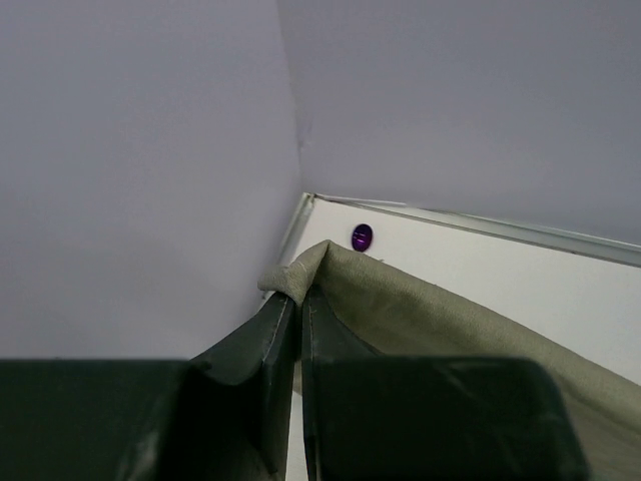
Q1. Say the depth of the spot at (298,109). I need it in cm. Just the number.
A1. 66

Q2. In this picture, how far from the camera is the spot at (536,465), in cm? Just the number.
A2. 3

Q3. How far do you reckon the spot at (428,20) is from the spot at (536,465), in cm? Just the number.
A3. 56

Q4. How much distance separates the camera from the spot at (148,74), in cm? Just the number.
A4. 35

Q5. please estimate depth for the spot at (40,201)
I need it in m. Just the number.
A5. 0.28

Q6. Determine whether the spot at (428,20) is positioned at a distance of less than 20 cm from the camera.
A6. No.

